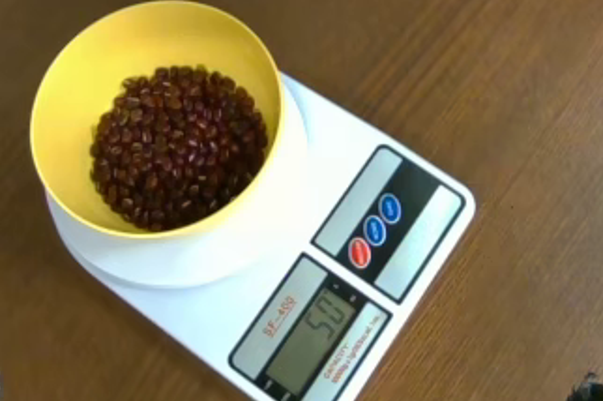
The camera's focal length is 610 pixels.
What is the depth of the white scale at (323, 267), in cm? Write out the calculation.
Real size ≈ 15.2 cm
Opposite edges: (176, 339), (333, 104)
Size in the image = √((333 - 176)² + (339 - 104)²) = 283 px
Distance from the camera = focal length × real size / size in the image = 610 × 15.2 / 283 = 32.8 cm
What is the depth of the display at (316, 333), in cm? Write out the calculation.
Real size ≈ 5.1 cm
Opposite edges: (281, 383), (340, 299)
Size in the image = √((340 - 281)² + (383 - 299)²) = 103 px
Distance from the camera = focal length × real size / size in the image = 610 × 5.1 / 103 = 30.2 cm
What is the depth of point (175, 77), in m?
0.33
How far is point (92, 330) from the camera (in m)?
0.34
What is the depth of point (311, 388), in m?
0.30
